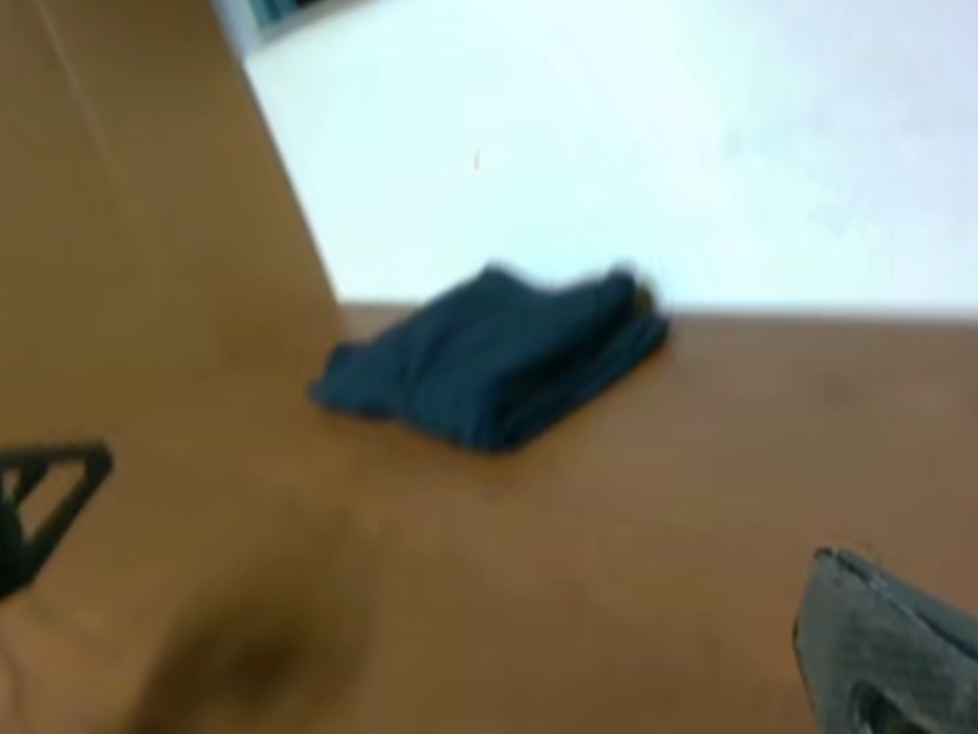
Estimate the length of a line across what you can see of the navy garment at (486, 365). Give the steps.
Physical size ≈ 25.2 cm
Endpoints: (385, 418), (639, 286)
Size in the image = √((639 - 385)² + (418 - 286)²) = 286 px
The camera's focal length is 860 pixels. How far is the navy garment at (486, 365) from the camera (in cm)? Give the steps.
Distance from the camera = focal length × physical size / size in the image = 860 × 25.2 / 286 = 75.8 cm
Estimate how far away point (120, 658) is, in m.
0.59
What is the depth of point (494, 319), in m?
0.82
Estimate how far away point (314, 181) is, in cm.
110.9
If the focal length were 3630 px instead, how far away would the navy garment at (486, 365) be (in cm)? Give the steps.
Distance from the camera = focal length × physical size / size in the image = 3630 × 25.2 / 286 = 319.8 cm
